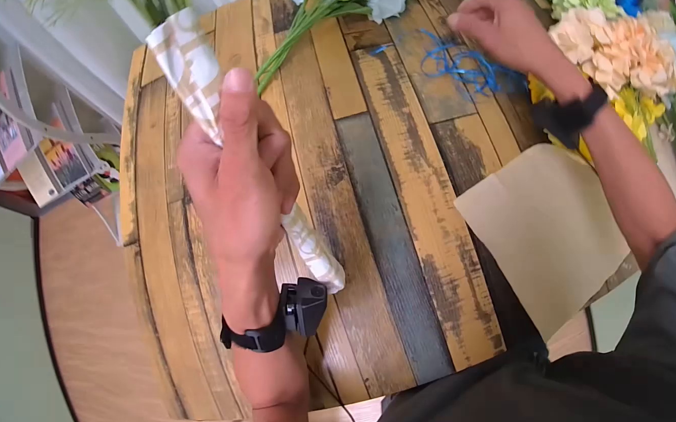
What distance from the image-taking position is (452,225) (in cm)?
41.6

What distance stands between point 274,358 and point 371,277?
0.19 metres

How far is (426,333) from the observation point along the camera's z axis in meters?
0.39

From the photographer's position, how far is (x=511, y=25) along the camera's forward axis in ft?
0.79

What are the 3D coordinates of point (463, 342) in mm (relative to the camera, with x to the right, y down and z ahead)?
(167, 188, 384)

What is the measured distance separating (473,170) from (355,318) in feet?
0.90

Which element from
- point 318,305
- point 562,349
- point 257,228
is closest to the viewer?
point 257,228

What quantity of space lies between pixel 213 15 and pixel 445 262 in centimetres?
71.3

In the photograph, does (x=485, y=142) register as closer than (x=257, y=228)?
No

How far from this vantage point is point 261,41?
0.54 metres

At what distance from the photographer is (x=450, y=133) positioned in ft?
1.46

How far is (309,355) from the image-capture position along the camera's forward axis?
404 mm

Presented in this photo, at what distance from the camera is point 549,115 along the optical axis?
0.28 m

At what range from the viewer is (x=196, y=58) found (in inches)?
5.62

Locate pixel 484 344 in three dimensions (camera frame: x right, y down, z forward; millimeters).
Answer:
(199, 195, 380)

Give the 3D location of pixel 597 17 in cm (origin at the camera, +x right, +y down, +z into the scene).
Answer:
(36.6, -27.9, 26.7)

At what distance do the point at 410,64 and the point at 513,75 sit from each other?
18.5 centimetres

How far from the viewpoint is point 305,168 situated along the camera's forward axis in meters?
0.46

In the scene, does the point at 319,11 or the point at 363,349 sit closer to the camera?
the point at 363,349

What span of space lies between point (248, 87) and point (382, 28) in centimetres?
45.8

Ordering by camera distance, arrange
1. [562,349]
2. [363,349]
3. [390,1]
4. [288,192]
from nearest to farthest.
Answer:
[288,192]
[363,349]
[390,1]
[562,349]

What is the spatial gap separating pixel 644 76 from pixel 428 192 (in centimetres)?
38.9
